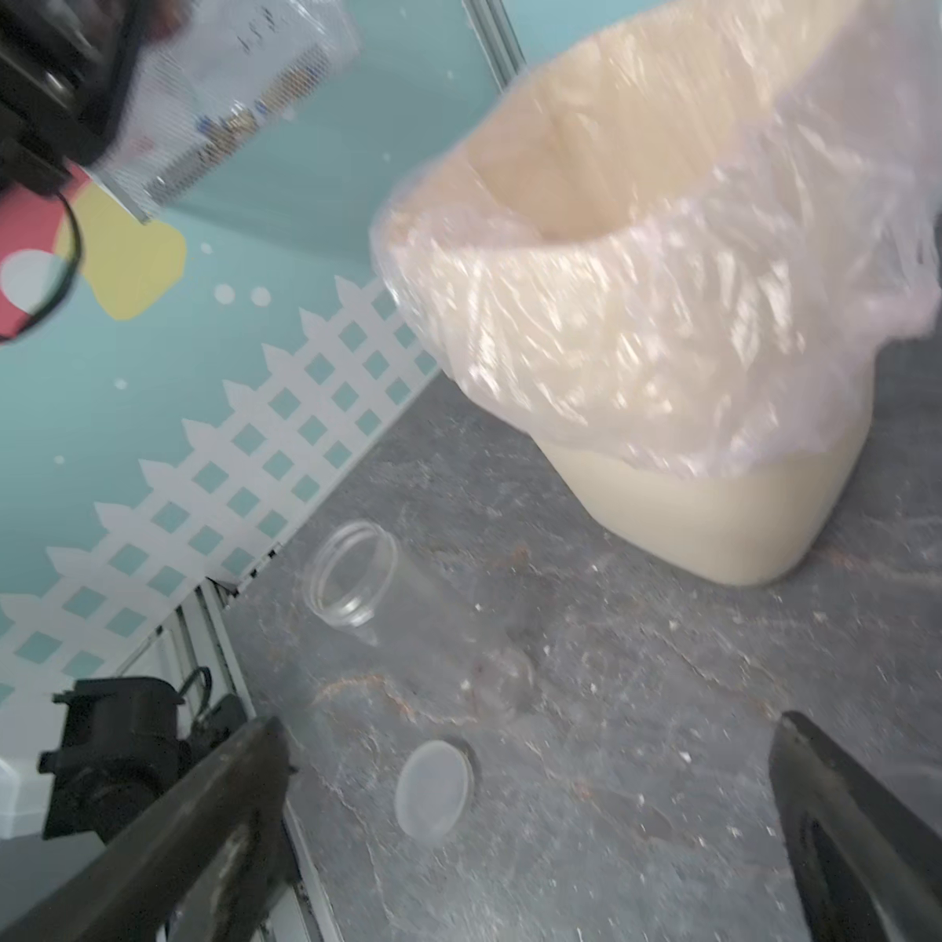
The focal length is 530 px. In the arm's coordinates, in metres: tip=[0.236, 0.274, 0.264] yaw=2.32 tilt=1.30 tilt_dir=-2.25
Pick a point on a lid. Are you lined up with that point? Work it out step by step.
Lid: at (436, 779)
Where the gripper would land if it went straight down: (767, 940)
Offset right in the image ≈ -0.195 m
Offset up in the image ≈ 0.084 m
Image right, in the arm's axes = (cos(yaw), sin(yaw)) = (cos(2.32), sin(2.32)) = (-0.681, 0.732)
Image up, in the arm's axes = (-sin(yaw), cos(yaw)) = (-0.732, -0.681)
Move = offset right × image right + offset up × image up = -0.195 × (-0.681, 0.732) + 0.084 × (-0.732, -0.681) = (0.071, -0.200) m
Goal = tip + move = (0.236, 0.274) + (0.071, -0.200) = (0.307, 0.074) m
Distance to move = √(0.071² + (-0.200)²) = 0.212 m
Lined up (within 0.02 m)? 0.212 ≥ 0.02, so no
